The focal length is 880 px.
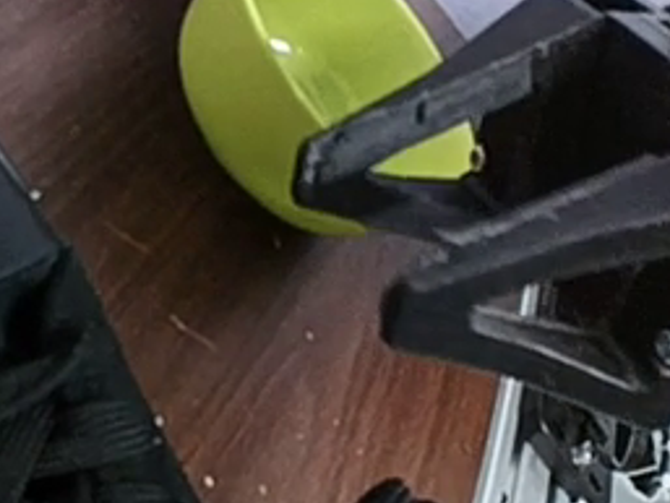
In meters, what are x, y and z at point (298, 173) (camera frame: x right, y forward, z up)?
(-0.007, 0.177, 0.016)

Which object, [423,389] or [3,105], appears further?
[423,389]

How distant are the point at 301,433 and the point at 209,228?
0.066m

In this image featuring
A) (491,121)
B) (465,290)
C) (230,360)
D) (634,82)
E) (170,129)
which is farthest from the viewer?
(170,129)

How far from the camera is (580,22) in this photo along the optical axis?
189mm

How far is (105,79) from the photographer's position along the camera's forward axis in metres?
0.249

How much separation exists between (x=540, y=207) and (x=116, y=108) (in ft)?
0.469

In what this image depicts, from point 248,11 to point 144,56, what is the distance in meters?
0.058

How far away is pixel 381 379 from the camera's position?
295 mm

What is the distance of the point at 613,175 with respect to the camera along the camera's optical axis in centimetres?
15.4

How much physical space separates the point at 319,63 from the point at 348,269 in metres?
0.075

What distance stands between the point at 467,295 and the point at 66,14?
164mm

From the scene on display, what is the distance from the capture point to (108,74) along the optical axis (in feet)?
0.823

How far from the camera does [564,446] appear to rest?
36.6 centimetres

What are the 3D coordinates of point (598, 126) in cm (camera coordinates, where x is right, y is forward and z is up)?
(6.2, 19.9, 2.9)

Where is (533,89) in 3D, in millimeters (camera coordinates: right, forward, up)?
(45, 193, 36)

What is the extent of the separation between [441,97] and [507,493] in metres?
0.202

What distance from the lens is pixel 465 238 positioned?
148 millimetres

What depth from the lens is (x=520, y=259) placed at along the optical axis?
0.473 ft

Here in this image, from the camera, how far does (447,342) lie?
153 mm

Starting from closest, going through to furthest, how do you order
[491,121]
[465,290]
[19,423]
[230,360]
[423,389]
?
[19,423]
[465,290]
[491,121]
[230,360]
[423,389]

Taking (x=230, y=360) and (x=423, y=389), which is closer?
(x=230, y=360)

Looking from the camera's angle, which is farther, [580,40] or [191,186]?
[191,186]
